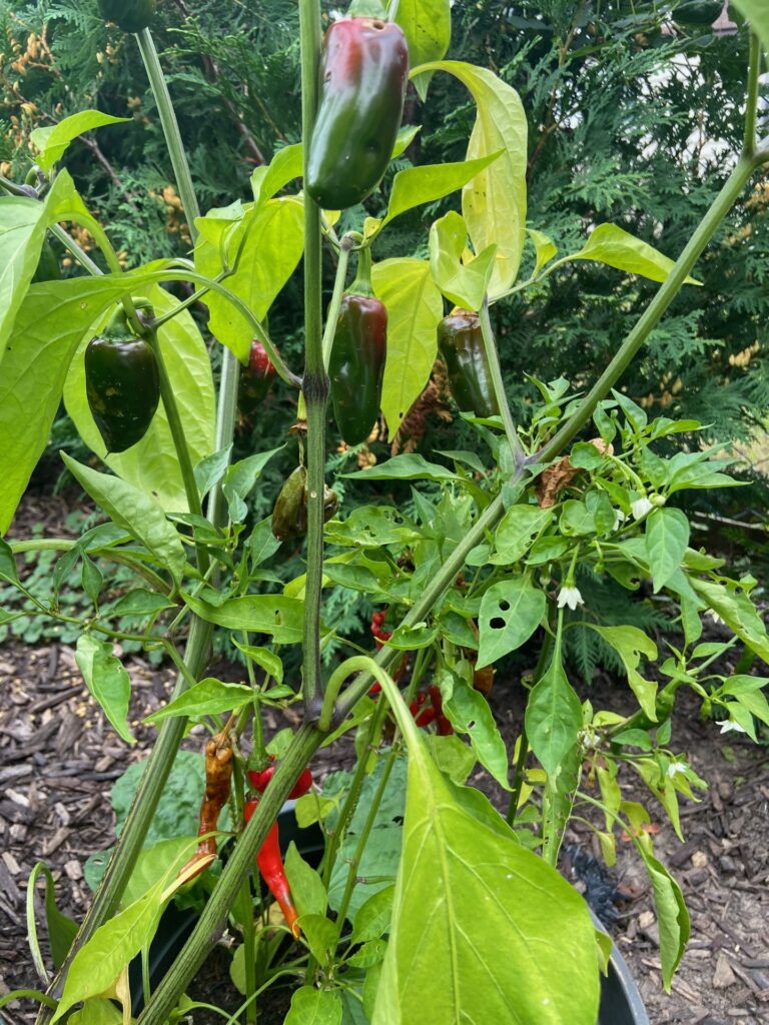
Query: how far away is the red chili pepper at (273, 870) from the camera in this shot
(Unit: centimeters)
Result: Maybe 55.4 centimeters.
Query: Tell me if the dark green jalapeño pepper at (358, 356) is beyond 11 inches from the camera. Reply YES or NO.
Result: YES
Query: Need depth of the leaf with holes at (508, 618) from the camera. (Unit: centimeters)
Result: Around 41.0 centimeters.
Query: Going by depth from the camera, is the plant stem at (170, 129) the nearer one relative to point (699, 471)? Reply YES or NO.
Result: NO
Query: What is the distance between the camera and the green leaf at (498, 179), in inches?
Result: It's about 19.1 inches away.
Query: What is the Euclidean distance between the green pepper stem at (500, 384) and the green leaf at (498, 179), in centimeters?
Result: Just about 8.9 centimeters.
